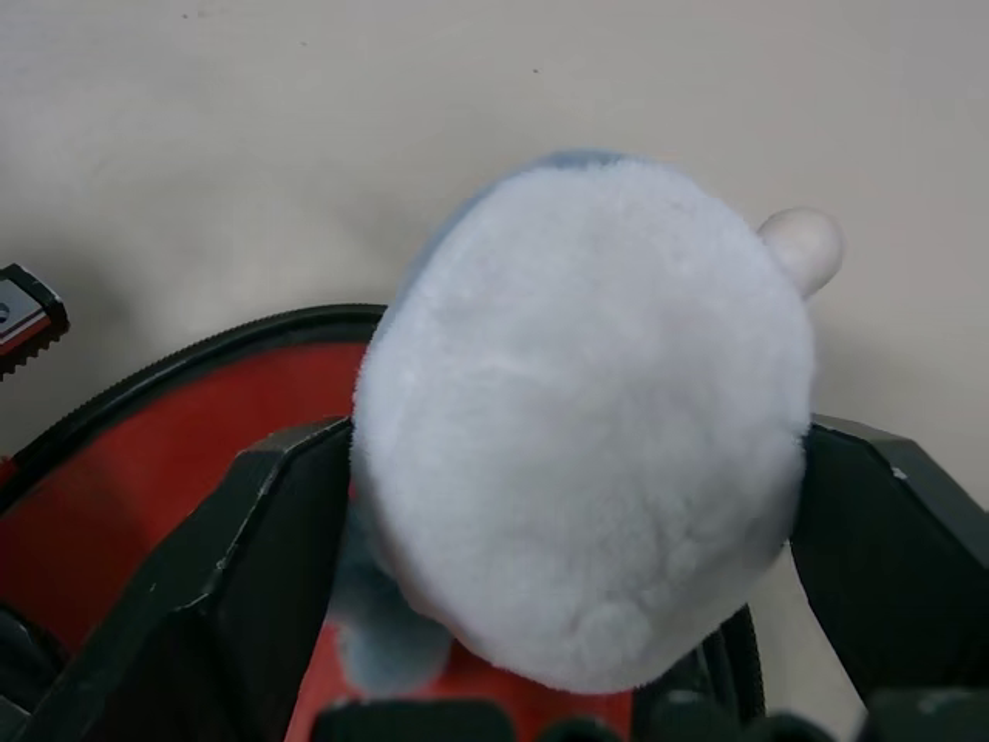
[INFO] grip width for the pale grey-white plush toy (inches): 2.5
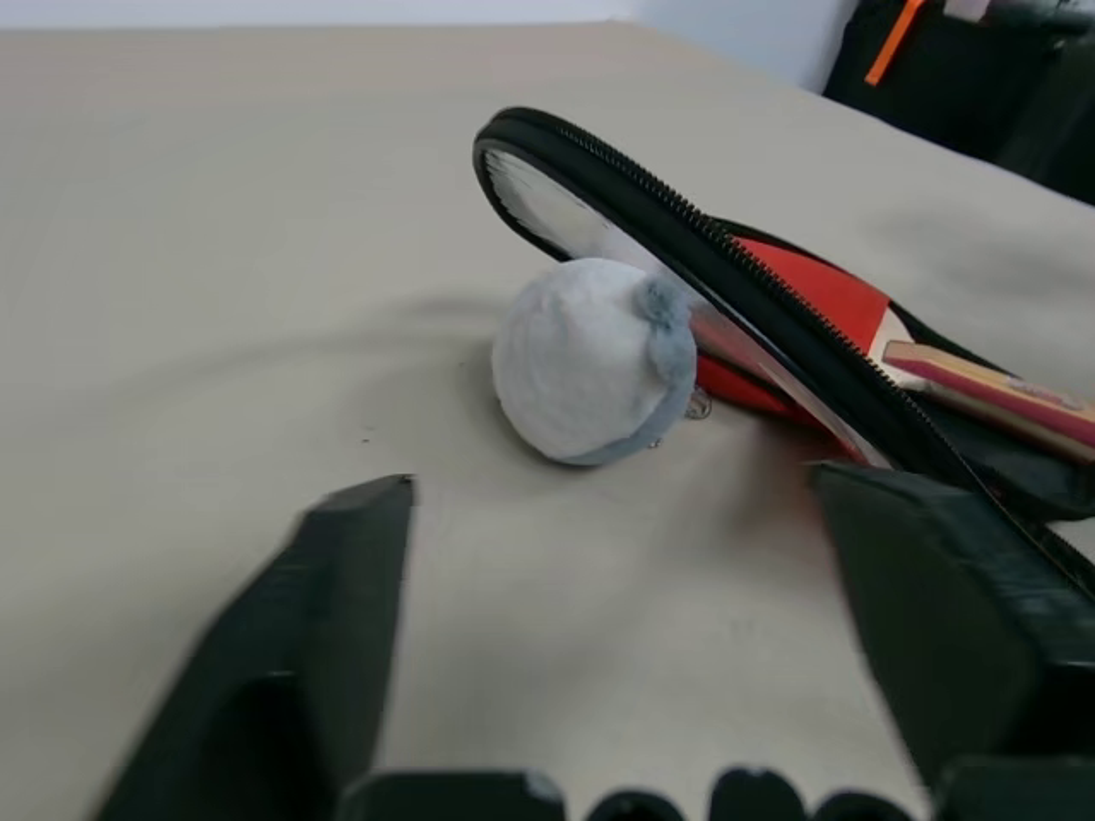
[INFO] grip width for the small pale grey ball (inches): 2.5
